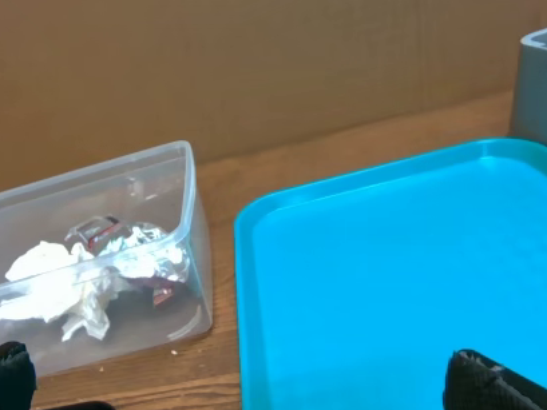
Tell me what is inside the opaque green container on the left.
The container on the left is clear rather than opaque green, and it holds crumpled white and shiny scraps.
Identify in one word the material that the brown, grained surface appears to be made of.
Wood
So how far is the surface at (147,338) from the surface at (40,250)? Reply in plain English.
As the crow flies, the surface at (147,338) to the surface at (40,250) is 15.9 cm.
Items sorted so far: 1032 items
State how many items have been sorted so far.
So far, 1032 items have been sorted.
Less than 50 cm from the camera: is that where the bare teal tray at (415,291) is?
Yes.
If you measured straight from the bare teal tray at (415,291) to the surface at (273,281) with a ruler, what would you get? Reply in plain English.
The distance of the bare teal tray at (415,291) from the surface at (273,281) is about 11.3 cm.
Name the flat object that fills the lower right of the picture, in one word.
Tray
